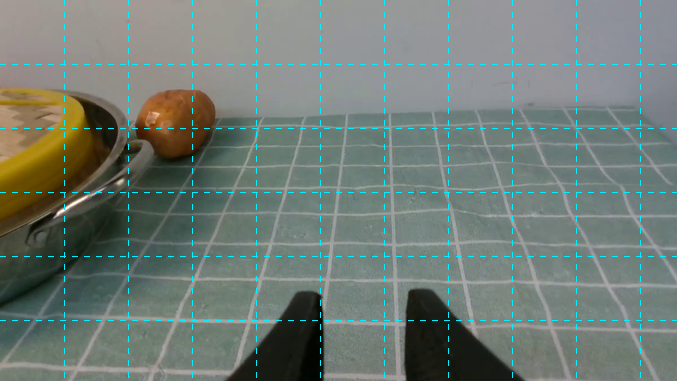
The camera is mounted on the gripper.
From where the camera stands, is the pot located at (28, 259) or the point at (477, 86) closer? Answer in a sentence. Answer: Weighing the pot located at (28, 259) against the point at (477, 86) for camera distance, the nearer is the pot located at (28, 259).
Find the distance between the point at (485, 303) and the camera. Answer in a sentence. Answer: Looking through the camera, the point at (485, 303) is about 0.32 m away.
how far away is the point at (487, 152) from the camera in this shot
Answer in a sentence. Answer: The camera sees the point at (487, 152) at a depth of 0.48 m.
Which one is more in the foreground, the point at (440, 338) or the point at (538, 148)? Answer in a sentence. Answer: Of the point at (440, 338) and the point at (538, 148), the shallower in depth is the point at (440, 338).
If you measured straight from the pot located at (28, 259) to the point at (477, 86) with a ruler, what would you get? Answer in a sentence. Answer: Measured in 3D, the distance from the pot located at (28, 259) to the point at (477, 86) is 0.43 m.
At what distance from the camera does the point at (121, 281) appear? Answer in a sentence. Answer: Looking through the camera, the point at (121, 281) is about 0.36 m away.
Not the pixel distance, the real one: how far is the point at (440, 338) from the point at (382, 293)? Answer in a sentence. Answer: Measured in 3D, the distance from the point at (440, 338) to the point at (382, 293) is 0.25 m.
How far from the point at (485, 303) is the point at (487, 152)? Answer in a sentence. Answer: The vector from the point at (487, 152) to the point at (485, 303) has a length of 0.19 m.
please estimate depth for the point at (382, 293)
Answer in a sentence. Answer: The point at (382, 293) appears at a camera distance of 0.34 m.
